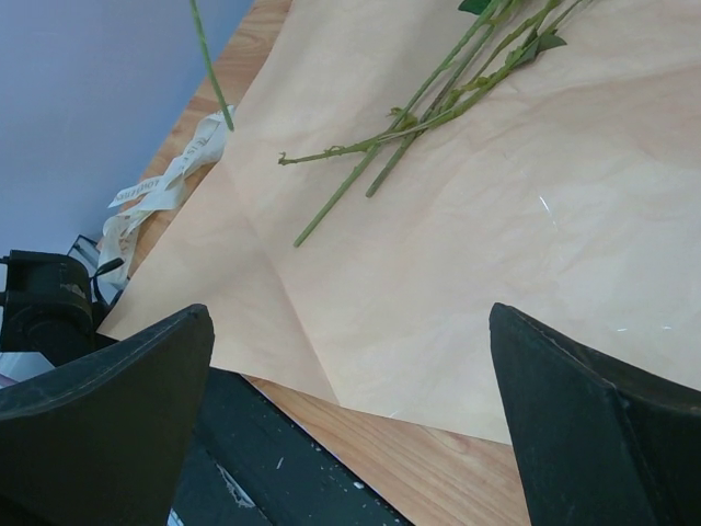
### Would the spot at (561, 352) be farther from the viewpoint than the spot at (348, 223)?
no

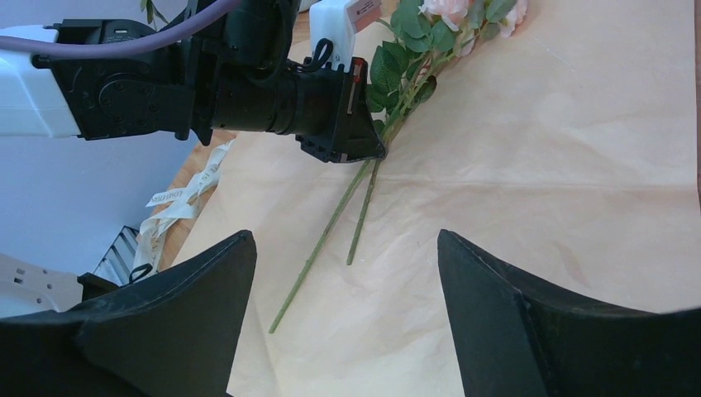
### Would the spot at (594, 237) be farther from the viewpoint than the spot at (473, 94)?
no

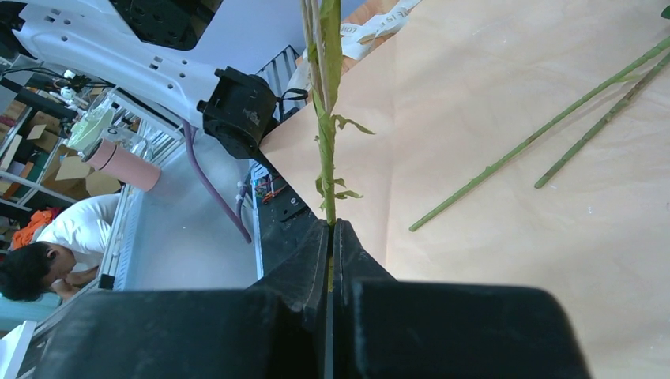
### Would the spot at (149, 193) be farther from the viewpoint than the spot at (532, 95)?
yes

